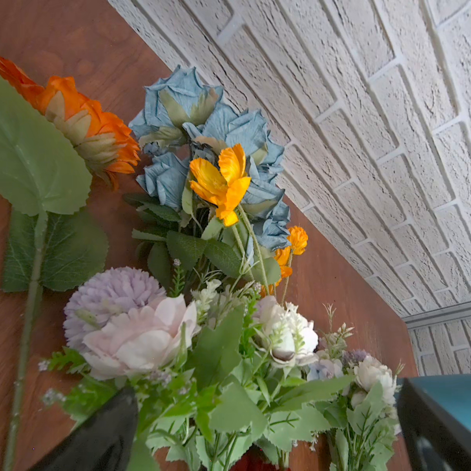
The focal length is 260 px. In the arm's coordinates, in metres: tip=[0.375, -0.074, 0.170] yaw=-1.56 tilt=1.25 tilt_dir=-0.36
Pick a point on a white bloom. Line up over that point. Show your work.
White bloom: pixel (138, 342)
Spot straight below the gripper: (184, 411)
Offset right in the image: about -0.022 m
Offset up in the image: about 0.028 m
Image right, in the arm's axes = (cos(yaw), sin(yaw)) = (cos(-1.56), sin(-1.56)) = (0.011, -1.000)
Image up, in the arm's axes = (-sin(yaw), cos(yaw)) = (1.000, 0.011)
Move = offset right * image right + offset up * image up = -0.022 * (0.011, -1.000) + 0.028 * (1.000, 0.011) = (0.028, 0.022) m
Goal = tip + move = (0.375, -0.074) + (0.028, 0.022) = (0.403, -0.052) m
Length of the move = sqrt(0.028^2 + 0.022^2) = 0.036 m
Lined up before the move (within 0.02 m)? 0.036 >= 0.02, so no
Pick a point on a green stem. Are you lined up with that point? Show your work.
Green stem: pixel (33, 290)
Spot straight below the gripper: (184, 411)
Offset right in the image: about -0.065 m
Offset up in the image: about 0.065 m
Image right, in the arm's axes = (cos(yaw), sin(yaw)) = (cos(-1.56), sin(-1.56)) = (0.011, -1.000)
Image up, in the arm's axes = (-sin(yaw), cos(yaw)) = (1.000, 0.011)
Move = offset right * image right + offset up * image up = -0.065 * (0.011, -1.000) + 0.065 * (1.000, 0.011) = (0.064, 0.066) m
Goal = tip + move = (0.375, -0.074) + (0.064, 0.066) = (0.439, -0.008) m
Length of the move = sqrt(0.064^2 + 0.066^2) = 0.092 m
Lined up (within 0.02 m)? 0.092 >= 0.02, so no
